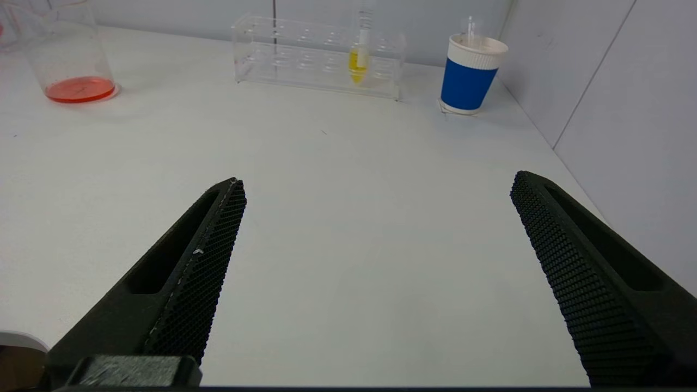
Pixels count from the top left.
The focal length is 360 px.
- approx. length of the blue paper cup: 3.6 inches
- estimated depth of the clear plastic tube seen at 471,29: 19.2 inches
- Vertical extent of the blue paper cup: 3.5 inches
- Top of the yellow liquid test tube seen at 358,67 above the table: 2.2 inches
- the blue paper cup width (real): 2.5 inches
